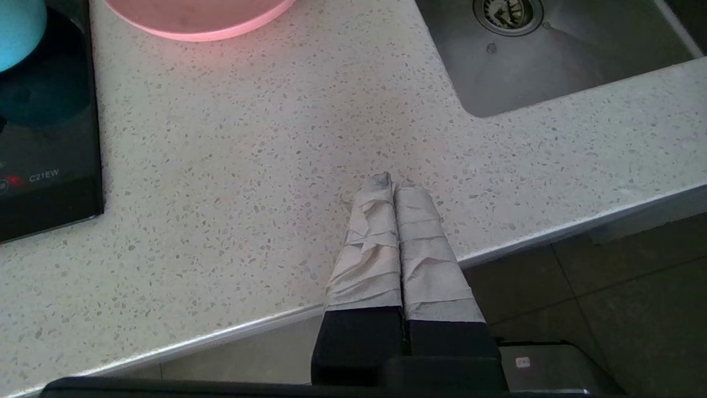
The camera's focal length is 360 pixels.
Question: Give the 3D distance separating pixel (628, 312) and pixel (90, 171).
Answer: roughly 1310 mm

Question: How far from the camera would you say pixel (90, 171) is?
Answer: Roughly 267 mm.

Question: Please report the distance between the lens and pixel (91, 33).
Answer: It's roughly 325 mm from the lens.

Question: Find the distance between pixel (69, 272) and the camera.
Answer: Somewhere near 243 mm.

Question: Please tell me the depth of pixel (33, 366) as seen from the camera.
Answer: 222 mm or so.

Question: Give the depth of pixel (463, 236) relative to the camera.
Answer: Somewhere near 246 mm.

